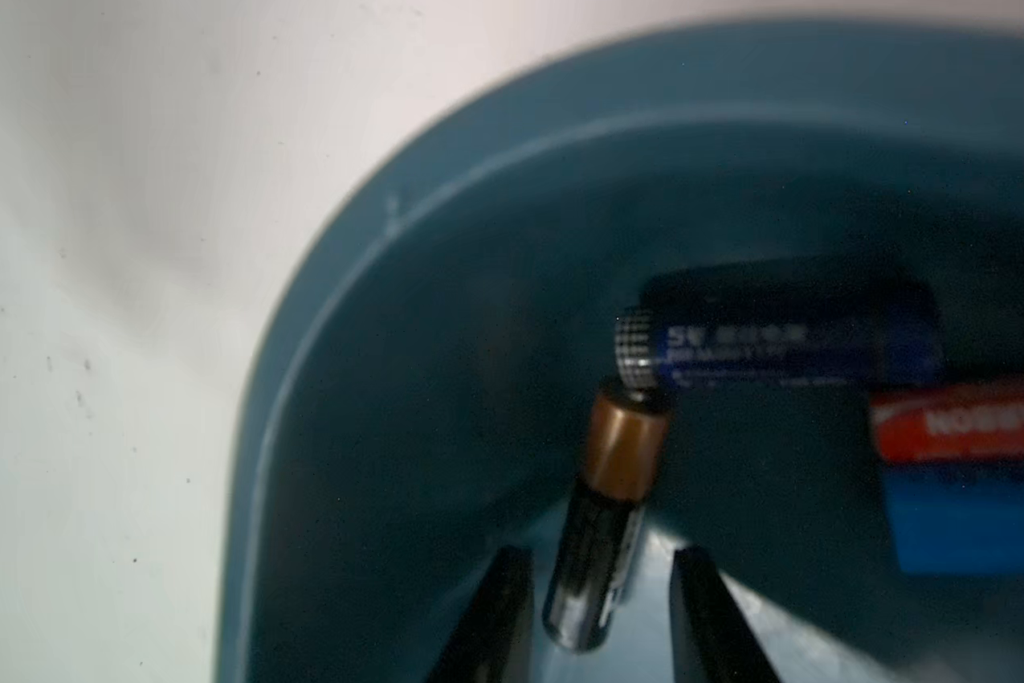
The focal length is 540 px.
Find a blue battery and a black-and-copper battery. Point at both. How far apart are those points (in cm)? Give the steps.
Blue battery: at (867, 337), depth ≈ 7.6 cm
Black-and-copper battery: at (631, 415), depth ≈ 9.2 cm
Difference in the image plane ≈ 3.5 cm
Depth difference = 9.2 − 7.6 = 1.6 cm
Distance = √(difference in the image plane² + depth difference²) = √(3.5² + 1.6²) = 3.8 cm
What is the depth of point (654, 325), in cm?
8.7
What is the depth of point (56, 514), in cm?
20.8
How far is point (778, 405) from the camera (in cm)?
9.1
